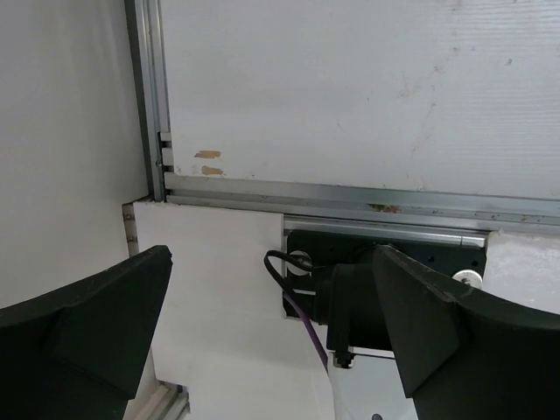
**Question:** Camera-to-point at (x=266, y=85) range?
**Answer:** About 0.343 meters.

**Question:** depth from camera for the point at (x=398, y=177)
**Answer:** 0.335 meters.

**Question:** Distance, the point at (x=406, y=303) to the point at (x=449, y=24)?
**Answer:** Around 0.279 meters, point to point.

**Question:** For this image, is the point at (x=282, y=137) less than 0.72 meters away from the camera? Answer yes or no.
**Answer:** Yes

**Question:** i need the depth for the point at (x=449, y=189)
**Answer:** Estimated at 0.326 meters.

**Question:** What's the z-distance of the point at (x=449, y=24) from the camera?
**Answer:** It's 0.287 meters away.

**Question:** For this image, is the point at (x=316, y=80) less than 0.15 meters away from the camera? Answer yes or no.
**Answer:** No

